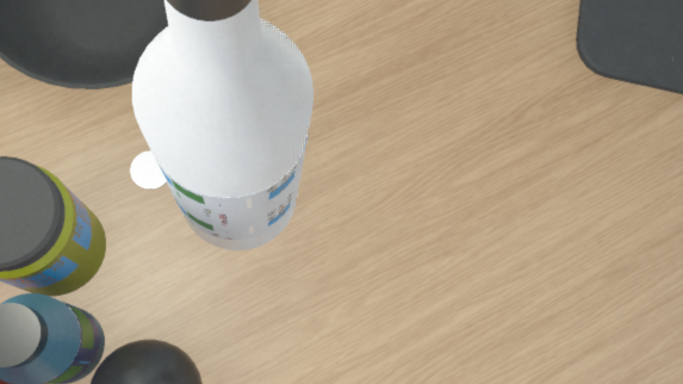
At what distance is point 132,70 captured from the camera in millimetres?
507

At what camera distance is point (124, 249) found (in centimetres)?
49.7

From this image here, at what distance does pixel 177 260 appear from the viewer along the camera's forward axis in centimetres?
49.9

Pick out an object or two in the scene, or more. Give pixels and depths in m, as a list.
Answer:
- jar [20, 227]: 0.384 m
- coin [147, 172]: 0.508 m
- bottle [38, 341]: 0.375 m

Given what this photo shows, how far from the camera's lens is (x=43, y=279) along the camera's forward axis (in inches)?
16.63

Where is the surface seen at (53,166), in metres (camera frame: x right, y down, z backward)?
(-0.184, -0.016, -0.505)

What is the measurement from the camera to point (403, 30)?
1.811 ft

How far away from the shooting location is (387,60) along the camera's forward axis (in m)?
0.55

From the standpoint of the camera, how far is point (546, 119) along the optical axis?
0.55 m

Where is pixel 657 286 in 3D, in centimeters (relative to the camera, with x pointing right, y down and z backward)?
(22.1, 6.6, -52.5)

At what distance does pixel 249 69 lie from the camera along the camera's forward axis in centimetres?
28.1
